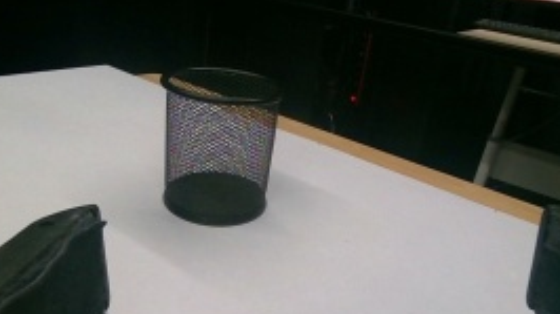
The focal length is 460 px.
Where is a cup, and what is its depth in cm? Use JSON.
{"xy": [222, 102], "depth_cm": 29.8}
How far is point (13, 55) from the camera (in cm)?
122.6
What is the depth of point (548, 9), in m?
1.408
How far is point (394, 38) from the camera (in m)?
1.143
